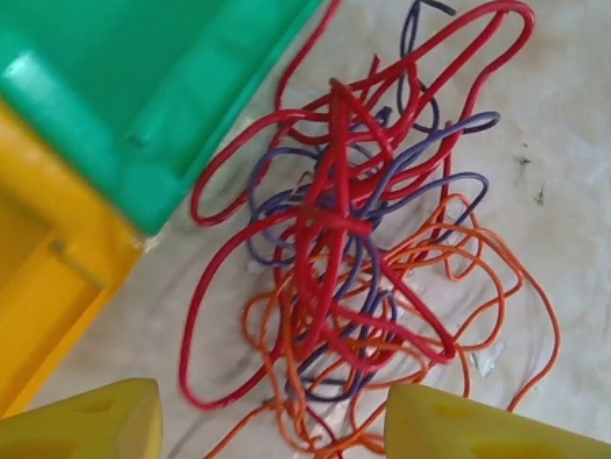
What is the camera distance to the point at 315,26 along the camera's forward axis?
0.643 feet

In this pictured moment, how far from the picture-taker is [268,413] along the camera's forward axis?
0.178 meters

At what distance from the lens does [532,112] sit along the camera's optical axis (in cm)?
23.1

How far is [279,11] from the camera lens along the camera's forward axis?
149 millimetres

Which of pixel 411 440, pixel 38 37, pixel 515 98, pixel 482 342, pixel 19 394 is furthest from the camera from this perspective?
pixel 515 98

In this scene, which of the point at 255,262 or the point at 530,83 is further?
the point at 530,83

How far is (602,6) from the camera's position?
0.830ft

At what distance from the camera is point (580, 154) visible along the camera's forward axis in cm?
23.9

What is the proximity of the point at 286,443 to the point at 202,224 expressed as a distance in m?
0.078

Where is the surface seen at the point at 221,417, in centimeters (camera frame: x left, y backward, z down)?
(2.7, -17.2, 6.0)

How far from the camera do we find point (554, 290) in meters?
0.227

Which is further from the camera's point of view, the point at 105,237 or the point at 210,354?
the point at 210,354

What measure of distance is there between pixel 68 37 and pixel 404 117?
10.6 centimetres

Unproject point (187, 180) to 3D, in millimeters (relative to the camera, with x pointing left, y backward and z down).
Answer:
(31, -140, -13)

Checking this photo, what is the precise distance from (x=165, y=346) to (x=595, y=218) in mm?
188

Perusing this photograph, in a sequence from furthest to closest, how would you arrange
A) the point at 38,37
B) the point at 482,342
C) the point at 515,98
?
the point at 515,98 > the point at 482,342 > the point at 38,37

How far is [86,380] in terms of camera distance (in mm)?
158

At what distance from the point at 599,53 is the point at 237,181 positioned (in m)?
0.183

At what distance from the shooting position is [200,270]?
17.4cm

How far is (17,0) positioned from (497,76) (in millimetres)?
183

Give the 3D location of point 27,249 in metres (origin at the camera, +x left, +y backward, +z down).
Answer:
(0.081, -0.150, 0.006)

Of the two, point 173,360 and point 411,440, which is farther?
point 173,360

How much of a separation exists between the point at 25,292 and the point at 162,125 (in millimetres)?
51
